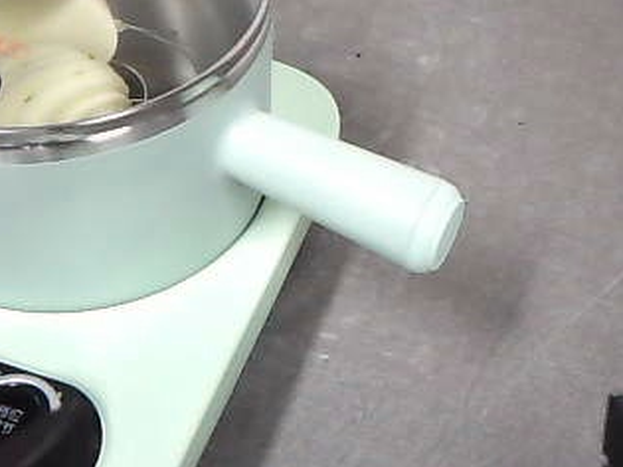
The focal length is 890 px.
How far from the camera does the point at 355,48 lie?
0.524 m

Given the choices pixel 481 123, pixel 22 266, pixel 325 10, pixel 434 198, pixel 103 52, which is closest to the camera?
pixel 434 198

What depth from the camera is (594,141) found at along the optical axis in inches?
18.82

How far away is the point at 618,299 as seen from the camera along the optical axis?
1.347 ft

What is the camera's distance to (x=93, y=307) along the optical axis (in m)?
0.330

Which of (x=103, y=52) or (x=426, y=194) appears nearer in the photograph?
(x=426, y=194)

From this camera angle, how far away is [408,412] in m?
0.370

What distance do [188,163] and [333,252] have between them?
140mm

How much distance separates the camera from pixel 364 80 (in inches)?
19.89

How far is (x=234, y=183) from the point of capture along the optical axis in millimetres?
325

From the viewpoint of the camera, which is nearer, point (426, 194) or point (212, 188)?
point (426, 194)

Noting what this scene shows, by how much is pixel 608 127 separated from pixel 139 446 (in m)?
0.317

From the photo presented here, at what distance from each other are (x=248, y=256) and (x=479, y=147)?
0.583ft

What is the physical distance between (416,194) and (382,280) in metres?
0.137

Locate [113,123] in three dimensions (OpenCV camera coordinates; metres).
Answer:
(-0.059, -0.033, 0.270)

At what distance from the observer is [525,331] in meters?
0.398

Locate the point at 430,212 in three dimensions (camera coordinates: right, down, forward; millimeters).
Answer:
(37, -7, 279)
